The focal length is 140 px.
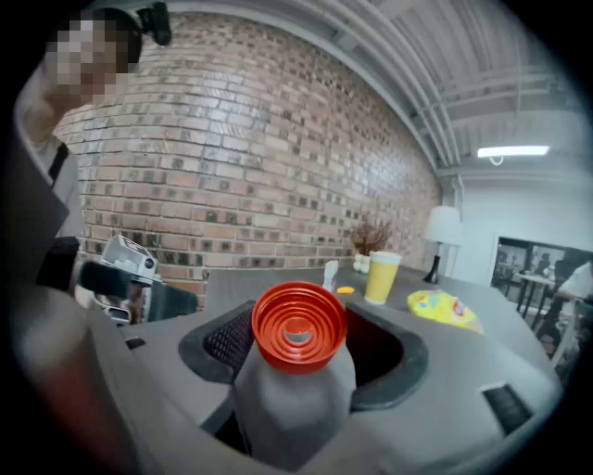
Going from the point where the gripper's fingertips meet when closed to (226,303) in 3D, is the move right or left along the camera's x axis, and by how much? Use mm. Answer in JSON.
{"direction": "left", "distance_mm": 120}

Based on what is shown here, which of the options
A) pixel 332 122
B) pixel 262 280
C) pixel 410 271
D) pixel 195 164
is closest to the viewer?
pixel 262 280

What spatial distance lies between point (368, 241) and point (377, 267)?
0.32 meters

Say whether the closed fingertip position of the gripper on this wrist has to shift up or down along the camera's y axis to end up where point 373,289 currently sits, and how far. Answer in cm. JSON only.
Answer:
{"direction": "down", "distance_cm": 7.9}

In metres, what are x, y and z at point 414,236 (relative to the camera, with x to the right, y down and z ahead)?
(1.719, 0.000, 1.690)

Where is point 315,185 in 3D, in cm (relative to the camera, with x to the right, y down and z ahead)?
(10.1, -27.2, 71.9)

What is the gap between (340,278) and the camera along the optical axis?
0.46m

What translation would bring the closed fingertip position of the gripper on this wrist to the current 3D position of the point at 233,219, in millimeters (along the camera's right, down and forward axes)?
(-246, -120, 424)

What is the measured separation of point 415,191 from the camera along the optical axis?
1653 millimetres

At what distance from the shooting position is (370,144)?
38.48 inches

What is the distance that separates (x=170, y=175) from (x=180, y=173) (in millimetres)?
37

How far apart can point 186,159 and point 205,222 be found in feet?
0.85

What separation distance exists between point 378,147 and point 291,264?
1.28 metres

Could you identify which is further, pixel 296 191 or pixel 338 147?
pixel 338 147

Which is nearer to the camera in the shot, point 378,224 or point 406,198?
point 378,224

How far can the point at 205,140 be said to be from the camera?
17.26 inches

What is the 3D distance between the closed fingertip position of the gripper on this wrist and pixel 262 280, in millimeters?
296

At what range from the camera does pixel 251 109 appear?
1.668 feet

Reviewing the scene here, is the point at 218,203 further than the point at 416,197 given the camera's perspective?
No

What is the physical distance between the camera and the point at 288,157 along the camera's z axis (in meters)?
0.63

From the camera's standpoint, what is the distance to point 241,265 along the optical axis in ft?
1.84

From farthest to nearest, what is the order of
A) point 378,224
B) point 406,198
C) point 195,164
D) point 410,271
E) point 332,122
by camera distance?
point 406,198 → point 378,224 → point 332,122 → point 410,271 → point 195,164

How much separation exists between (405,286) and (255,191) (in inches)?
26.59

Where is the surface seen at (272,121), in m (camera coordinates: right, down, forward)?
(-0.115, -0.555, 0.568)

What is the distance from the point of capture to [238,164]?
0.52 meters

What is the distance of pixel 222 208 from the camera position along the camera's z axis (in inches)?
19.94

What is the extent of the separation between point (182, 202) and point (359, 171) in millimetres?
1062
